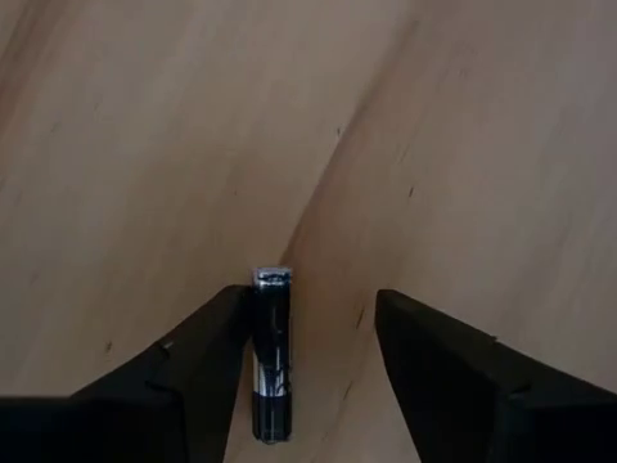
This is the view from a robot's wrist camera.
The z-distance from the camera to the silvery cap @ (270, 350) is 9.6 centimeters.
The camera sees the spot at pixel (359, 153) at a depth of 10.1 centimeters.
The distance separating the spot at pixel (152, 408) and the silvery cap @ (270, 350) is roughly 5.1 centimeters.
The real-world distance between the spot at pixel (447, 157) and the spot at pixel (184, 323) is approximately 7.4 centimeters.
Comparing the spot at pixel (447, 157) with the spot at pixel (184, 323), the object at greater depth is the spot at pixel (447, 157).
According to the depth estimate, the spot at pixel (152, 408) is 4.6 centimeters from the camera.
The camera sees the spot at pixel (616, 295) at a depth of 12.6 centimeters.
